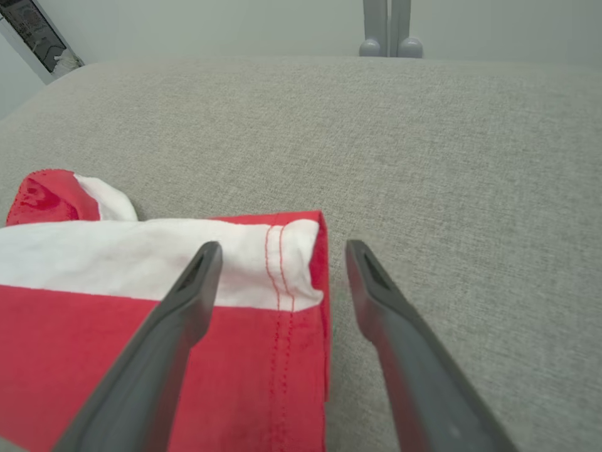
What distance separates the spot at <153, 211> from the spot at <207, 77>, in centimeters? Number only.
19.1
Please tell me the depth of the spot at <207, 77> as seen from the camera. Answer in centimeters. Number only.
32.4
Tell me the distance from the viewpoint to the spot at <458, 78>. Answer in centimeters. Number only.
24.9
How far from the camera would you say the spot at <153, 211> is, in centimeters? Number only.
20.7
